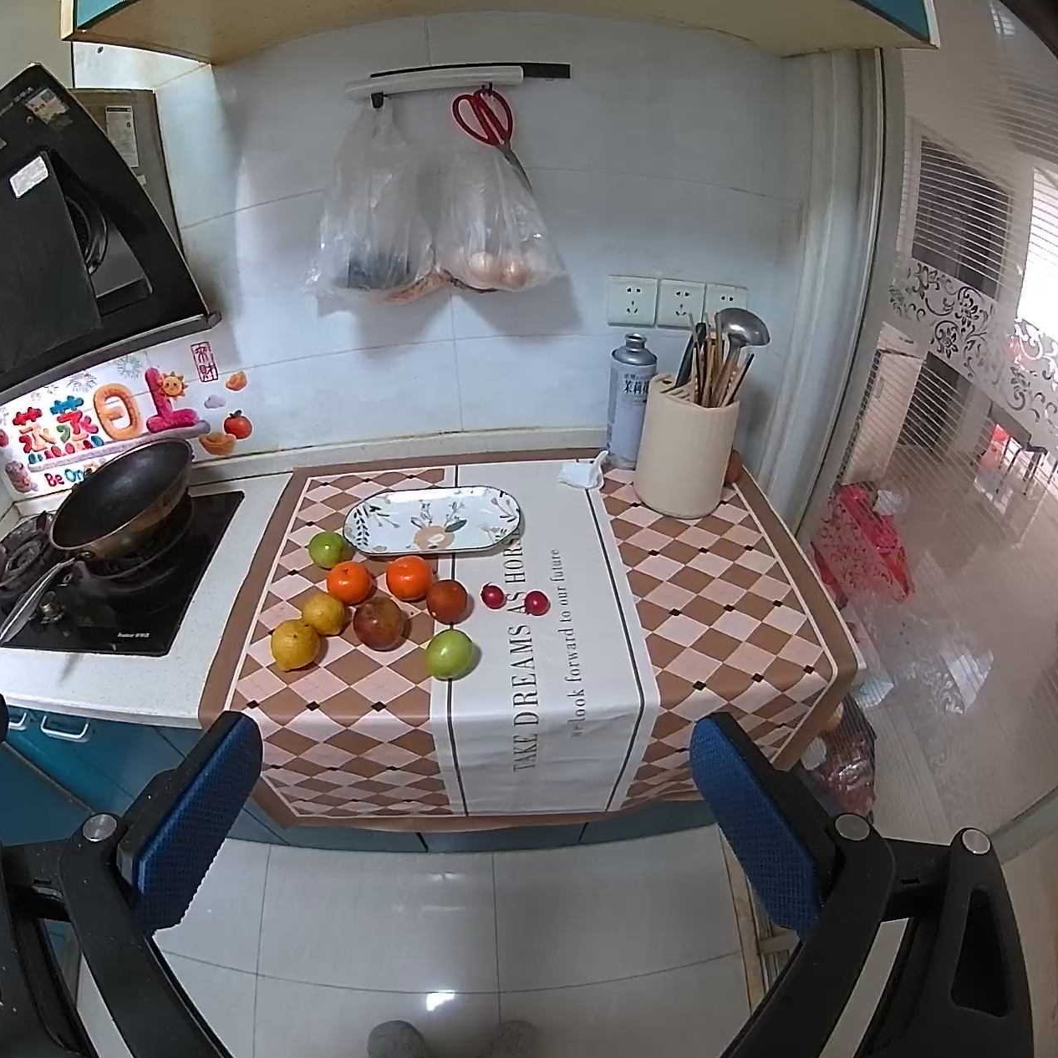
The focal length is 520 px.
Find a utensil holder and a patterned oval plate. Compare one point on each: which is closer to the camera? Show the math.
Utensil holder: at (685, 439), depth ≈ 70.5 cm
Patterned oval plate: at (439, 518), depth ≈ 82.5 cm
Depths: 70.5 < 82.5
Closer: utensil holder
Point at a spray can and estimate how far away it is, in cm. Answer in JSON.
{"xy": [634, 363], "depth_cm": 77.8}
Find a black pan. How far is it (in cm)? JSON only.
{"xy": [114, 507], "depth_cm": 81.3}
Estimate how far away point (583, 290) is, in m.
0.763
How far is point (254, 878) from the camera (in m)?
1.074
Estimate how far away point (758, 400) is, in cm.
82.8
